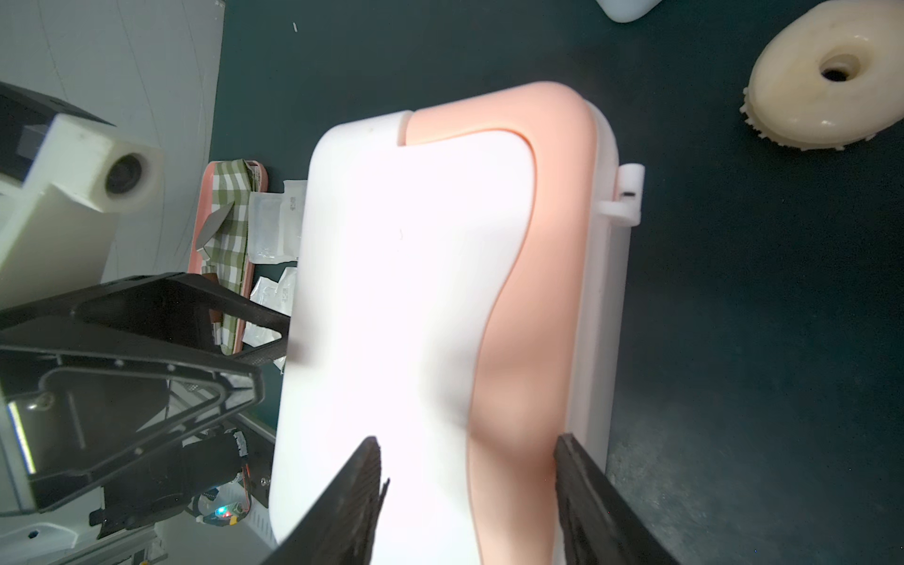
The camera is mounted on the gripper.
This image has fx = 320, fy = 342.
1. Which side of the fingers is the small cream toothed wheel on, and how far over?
7.3 inches to the right
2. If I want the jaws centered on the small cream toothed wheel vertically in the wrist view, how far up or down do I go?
3.7 inches up
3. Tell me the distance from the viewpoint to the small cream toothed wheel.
approx. 6.4 inches
